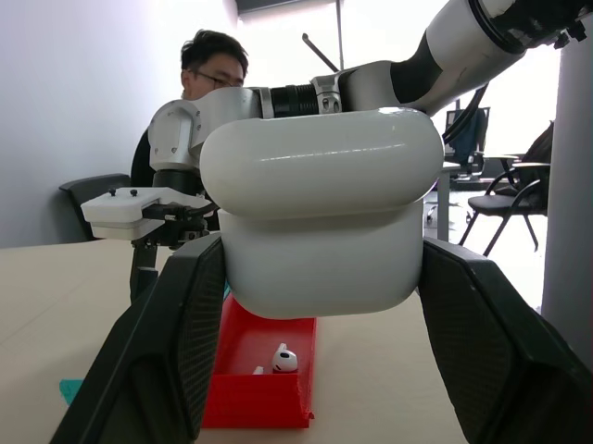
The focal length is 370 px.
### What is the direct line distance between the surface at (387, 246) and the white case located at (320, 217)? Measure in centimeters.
1.7 cm.

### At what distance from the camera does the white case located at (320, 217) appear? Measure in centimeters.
8.5 cm.

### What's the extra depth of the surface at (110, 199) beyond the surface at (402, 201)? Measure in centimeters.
17.6 cm.

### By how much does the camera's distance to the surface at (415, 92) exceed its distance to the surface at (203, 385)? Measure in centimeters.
23.3 cm.

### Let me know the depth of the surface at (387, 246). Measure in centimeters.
8.6 cm.

